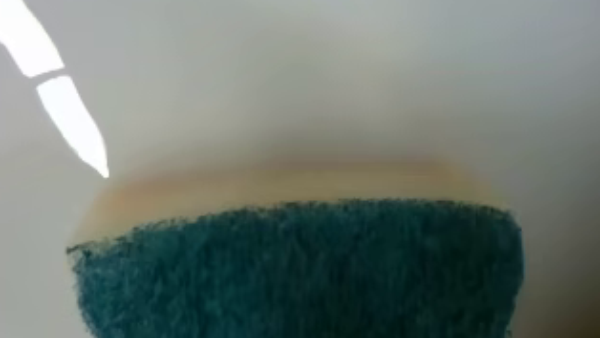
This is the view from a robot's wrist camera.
Which sits in front relative to the camera, pixel [75, 71] or pixel [365, 245]?
=> pixel [365, 245]
Camera-to-green scouring sponge located at [299, 335] range (centimetres)?
=> 7.6 centimetres
What depth would a depth sensor at the camera report for pixel [371, 239] (centimetres)?
=> 7.4 centimetres
